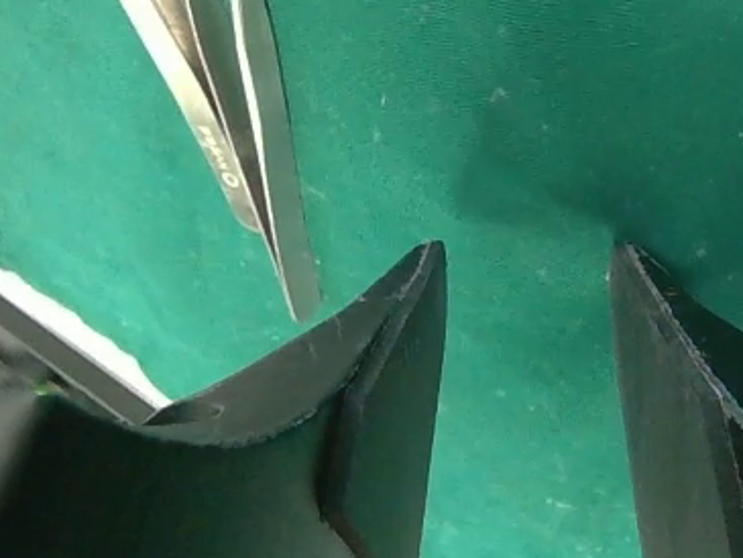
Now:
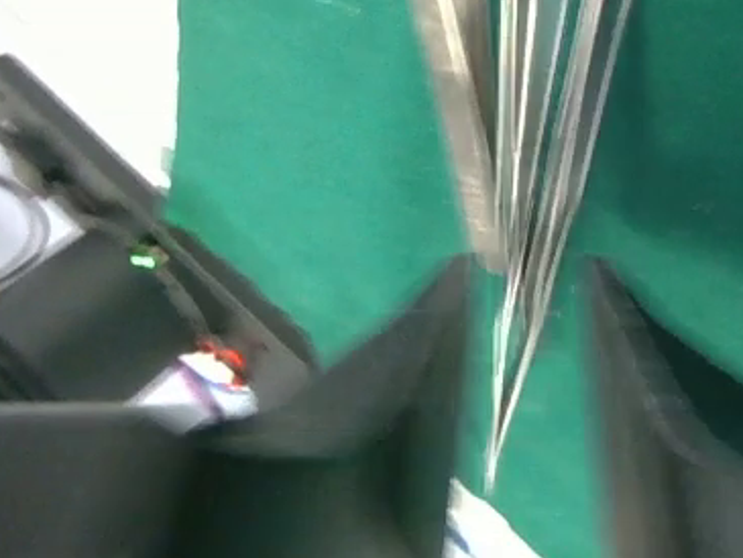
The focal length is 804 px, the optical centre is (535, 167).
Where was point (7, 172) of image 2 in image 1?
out of view
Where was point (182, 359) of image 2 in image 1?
hidden
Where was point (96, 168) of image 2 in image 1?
out of view
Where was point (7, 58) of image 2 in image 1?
out of view
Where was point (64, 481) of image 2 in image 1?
on the gripper
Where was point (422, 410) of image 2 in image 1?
on the gripper
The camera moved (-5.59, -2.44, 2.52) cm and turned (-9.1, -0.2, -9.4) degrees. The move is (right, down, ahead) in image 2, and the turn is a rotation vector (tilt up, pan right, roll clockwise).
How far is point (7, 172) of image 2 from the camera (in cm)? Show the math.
Match in image 1: out of view, so can't triangulate
Depth ≈ 34.3 cm
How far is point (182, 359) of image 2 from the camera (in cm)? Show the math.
Match in image 1: hidden, so can't triangulate
Depth ≈ 30.4 cm
